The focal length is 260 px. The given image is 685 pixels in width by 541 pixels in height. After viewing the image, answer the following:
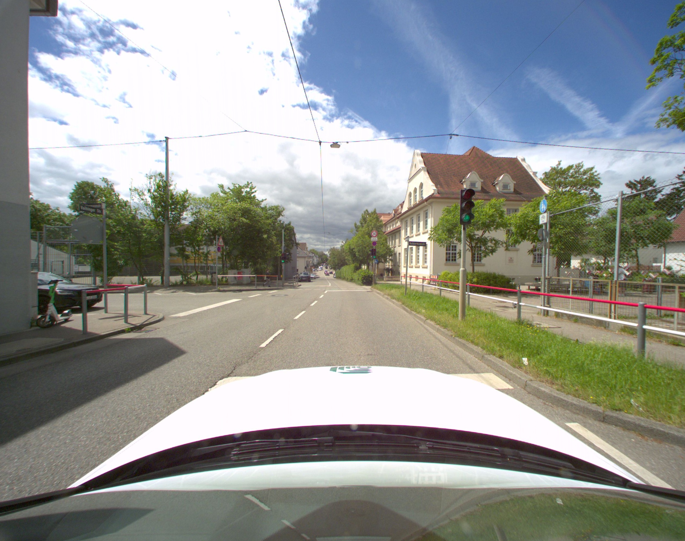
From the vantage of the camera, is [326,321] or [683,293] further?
[326,321]

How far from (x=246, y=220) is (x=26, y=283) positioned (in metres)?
19.0

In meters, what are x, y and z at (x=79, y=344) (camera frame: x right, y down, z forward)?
(-5.70, 1.58, 5.46)

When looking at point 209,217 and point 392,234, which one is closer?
point 209,217

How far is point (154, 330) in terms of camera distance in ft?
22.8

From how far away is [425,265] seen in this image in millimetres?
29415

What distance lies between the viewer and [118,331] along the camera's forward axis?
21.0 ft

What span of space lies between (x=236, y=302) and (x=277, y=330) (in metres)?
6.88

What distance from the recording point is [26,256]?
6099mm

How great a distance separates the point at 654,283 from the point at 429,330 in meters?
4.61

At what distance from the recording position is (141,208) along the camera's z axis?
62.6 ft

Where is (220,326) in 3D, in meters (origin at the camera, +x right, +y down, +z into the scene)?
(-3.59, 1.61, 7.23)

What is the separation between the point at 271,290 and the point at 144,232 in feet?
33.5

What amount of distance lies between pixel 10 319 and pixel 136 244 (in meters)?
15.6

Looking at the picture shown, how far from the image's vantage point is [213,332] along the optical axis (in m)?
6.45

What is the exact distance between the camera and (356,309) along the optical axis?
993 centimetres

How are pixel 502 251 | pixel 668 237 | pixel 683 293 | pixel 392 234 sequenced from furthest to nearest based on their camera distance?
1. pixel 392 234
2. pixel 502 251
3. pixel 668 237
4. pixel 683 293

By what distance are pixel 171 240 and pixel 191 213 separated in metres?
2.48

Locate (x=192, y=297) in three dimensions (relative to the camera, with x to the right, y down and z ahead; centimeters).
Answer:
(-869, 160, 1441)

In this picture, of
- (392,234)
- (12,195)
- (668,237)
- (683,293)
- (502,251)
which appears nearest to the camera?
(683,293)

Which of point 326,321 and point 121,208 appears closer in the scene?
point 326,321

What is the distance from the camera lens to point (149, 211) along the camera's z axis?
19311 mm

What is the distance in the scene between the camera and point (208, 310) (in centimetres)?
1011
